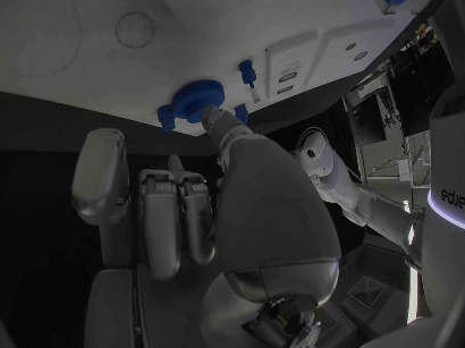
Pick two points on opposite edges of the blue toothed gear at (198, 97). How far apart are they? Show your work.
True span ≈ 5.4 cm
Edges: (176, 116), (218, 83)
Span in the image = √((218 − 176)² + (116 − 83)²) = 53 px
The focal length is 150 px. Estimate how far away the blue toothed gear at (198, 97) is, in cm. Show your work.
Depth = focal length × true span / span in the image = 150 × 5.4 / 53 = 15.3 cm
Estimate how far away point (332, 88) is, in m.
0.29
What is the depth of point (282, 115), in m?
0.41
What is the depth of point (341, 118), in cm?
109.1
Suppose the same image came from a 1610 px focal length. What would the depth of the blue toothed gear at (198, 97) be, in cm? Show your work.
Depth = focal length × true span / span in the image = 1610 × 5.4 / 53 = 164.0 cm
